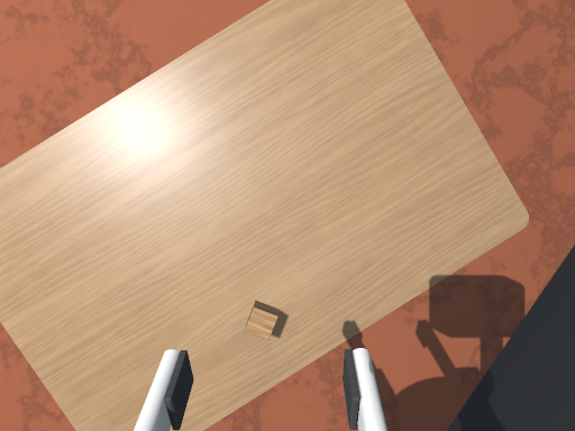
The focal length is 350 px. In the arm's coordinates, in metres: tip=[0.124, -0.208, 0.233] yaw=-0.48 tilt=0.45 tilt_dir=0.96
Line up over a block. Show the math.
Block: pixel (262, 320)
Where the gripper would land: (271, 258)
Gap right in the image ~ -0.009 m
Gap up in the image ~ -0.046 m
Image right, in the arm's axes = (cos(yaw), sin(yaw)) = (cos(-0.48), sin(-0.48)) = (0.887, -0.462)
Image up, in the arm's axes = (-sin(yaw), cos(yaw)) = (0.462, 0.887)
Move = gap right * image right + gap up * image up = -0.009 * (0.887, -0.462) + (-0.046) * (0.462, 0.887) = (-0.029, -0.037) m
Goal = tip + move = (0.124, -0.208) + (-0.029, -0.037) = (0.095, -0.245) m
Length of the move = sqrt((-0.029)**2 + (-0.037)**2) = 0.047 m
Lined up already (within 0.02 m)? 0.047 >= 0.02, so no
